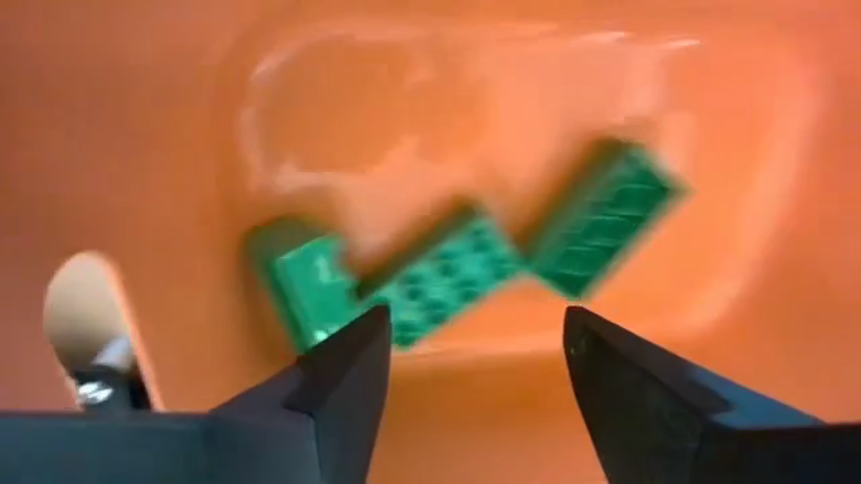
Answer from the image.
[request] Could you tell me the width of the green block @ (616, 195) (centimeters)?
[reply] About 4.2 centimeters.
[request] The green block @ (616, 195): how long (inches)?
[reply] I'd guess 3.0 inches.
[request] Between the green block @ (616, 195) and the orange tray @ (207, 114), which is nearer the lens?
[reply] The orange tray is closer to the camera.
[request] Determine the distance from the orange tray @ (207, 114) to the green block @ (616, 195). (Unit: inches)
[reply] I get 7.0 inches.
